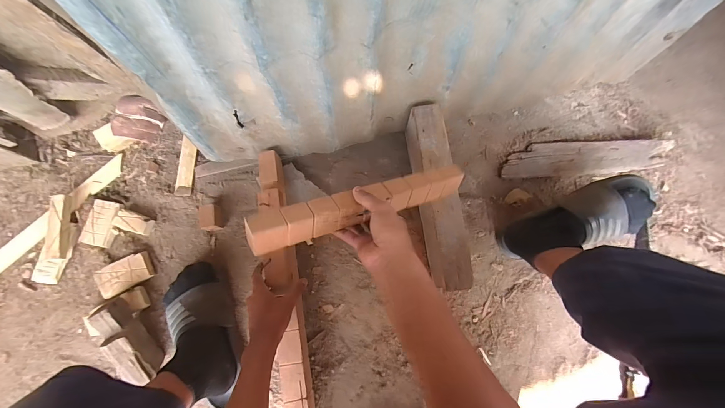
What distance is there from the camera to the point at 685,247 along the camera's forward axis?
0.648m

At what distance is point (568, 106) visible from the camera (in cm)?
72.6

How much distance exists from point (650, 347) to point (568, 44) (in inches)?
19.44

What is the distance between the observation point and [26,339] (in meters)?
0.586

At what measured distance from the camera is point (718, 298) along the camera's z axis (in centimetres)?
32.9

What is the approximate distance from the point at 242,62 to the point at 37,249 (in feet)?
1.990

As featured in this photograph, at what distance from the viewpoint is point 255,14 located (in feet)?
1.170

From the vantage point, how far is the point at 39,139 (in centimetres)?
65.8

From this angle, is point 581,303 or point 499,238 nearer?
point 581,303

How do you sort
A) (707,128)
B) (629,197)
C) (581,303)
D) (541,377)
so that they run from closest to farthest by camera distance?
(581,303) < (629,197) < (541,377) < (707,128)

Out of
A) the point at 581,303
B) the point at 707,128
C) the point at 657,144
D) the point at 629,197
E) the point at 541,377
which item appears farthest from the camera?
the point at 707,128

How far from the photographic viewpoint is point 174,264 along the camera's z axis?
0.635 meters

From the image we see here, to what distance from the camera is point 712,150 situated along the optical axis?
28.25 inches

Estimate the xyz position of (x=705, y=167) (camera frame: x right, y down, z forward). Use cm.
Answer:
(78.1, -8.3, 69.9)

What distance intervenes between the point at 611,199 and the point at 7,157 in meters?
1.165

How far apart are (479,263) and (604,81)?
20.97 inches

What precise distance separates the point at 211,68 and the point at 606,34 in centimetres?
67.2

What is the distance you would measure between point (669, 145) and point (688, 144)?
12.5cm

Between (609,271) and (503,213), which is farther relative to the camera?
(503,213)

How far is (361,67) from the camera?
0.481 meters

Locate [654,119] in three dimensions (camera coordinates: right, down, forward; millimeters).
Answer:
(687, -199, 722)

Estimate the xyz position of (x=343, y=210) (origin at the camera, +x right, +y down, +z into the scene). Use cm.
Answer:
(-2.4, 0.8, 38.7)

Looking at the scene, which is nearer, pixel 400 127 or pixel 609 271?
pixel 609 271
